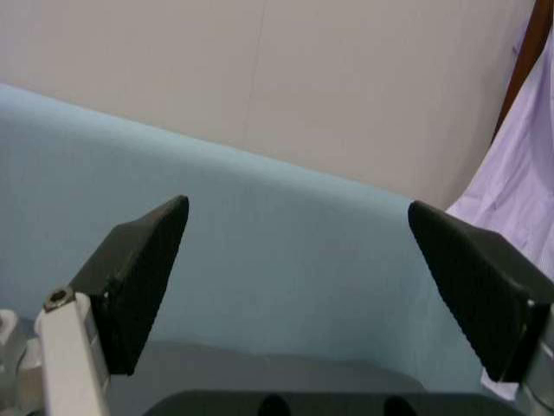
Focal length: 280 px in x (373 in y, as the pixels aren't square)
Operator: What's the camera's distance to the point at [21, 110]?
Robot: Its depth is about 31.8 cm.
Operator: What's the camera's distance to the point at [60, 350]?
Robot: Its depth is about 6.1 cm.
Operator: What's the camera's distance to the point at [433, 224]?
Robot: Its depth is about 10.8 cm.
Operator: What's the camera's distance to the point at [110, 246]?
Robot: Its depth is about 8.8 cm.
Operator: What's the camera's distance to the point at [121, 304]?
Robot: Its depth is about 7.5 cm.
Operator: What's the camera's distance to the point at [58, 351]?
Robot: Its depth is about 6.1 cm.
